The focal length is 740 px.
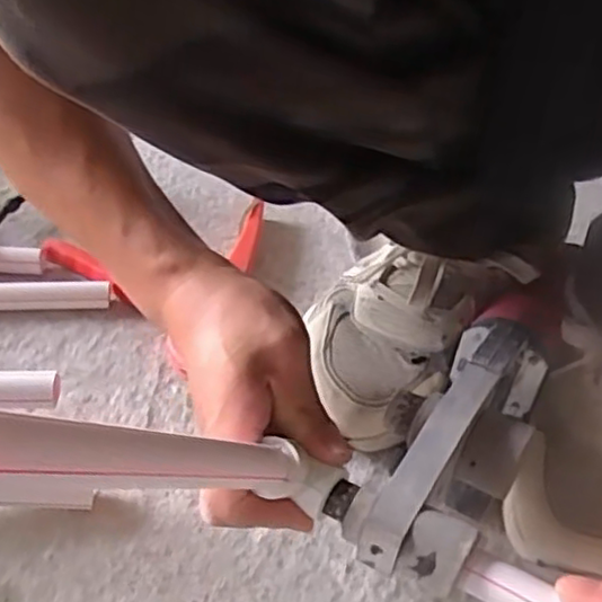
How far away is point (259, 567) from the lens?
406mm

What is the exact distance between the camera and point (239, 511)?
13.41 inches

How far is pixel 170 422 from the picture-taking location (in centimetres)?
47.9

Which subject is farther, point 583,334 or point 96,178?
point 583,334

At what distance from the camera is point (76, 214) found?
1.310 feet

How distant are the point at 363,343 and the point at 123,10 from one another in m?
0.309

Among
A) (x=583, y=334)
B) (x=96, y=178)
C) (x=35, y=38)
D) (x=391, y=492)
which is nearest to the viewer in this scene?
(x=35, y=38)

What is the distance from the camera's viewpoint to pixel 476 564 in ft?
1.071

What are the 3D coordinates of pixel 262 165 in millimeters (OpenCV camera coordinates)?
(-17, -55, 308)

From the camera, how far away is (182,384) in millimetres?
503

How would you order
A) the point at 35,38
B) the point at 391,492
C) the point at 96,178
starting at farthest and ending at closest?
1. the point at 96,178
2. the point at 391,492
3. the point at 35,38

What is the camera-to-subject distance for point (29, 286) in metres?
0.547

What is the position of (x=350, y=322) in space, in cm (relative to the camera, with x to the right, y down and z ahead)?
(3.1, 1.5, 49.7)

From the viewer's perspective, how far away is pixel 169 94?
0.795 feet

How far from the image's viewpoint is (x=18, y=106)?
0.395 m

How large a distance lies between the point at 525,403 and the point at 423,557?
0.542 ft

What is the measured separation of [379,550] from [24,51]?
0.250 meters

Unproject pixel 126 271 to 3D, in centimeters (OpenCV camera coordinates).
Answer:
(-9.5, -1.6, 39.9)

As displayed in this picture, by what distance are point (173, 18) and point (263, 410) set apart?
0.624 feet

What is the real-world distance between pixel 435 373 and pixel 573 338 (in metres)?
0.080

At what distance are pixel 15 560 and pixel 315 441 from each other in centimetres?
18.4

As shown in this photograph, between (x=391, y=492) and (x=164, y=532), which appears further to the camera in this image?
(x=164, y=532)
